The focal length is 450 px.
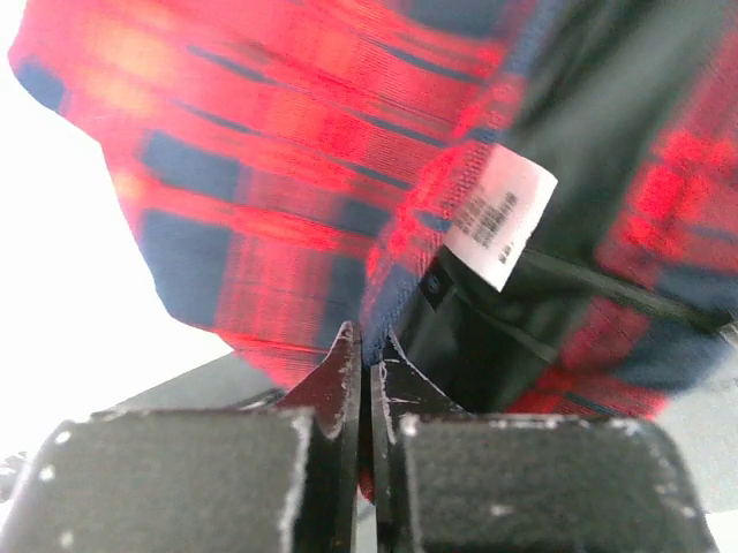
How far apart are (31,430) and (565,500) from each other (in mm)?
465

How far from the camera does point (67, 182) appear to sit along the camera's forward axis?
0.308m

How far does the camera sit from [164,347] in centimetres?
30.6

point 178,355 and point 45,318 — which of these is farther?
point 45,318

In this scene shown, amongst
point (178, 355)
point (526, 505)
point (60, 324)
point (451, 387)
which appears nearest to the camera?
point (526, 505)

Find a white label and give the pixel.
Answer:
(498, 221)

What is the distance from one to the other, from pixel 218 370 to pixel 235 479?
0.286m

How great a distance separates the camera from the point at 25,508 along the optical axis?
30 mm

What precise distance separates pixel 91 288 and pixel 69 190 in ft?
0.227

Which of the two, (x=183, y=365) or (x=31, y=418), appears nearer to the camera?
(x=183, y=365)

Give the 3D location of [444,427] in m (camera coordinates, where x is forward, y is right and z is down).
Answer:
(0.033, 0.006, 0.012)

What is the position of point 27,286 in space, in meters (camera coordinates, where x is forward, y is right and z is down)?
(0.340, -0.261, 0.011)

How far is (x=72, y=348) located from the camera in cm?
33.6

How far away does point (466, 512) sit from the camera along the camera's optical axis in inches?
1.16

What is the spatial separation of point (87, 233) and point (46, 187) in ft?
0.151

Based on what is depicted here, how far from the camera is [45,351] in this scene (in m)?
0.347

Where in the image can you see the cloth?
(288, 173)

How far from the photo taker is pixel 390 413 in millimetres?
77

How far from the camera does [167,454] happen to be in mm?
32
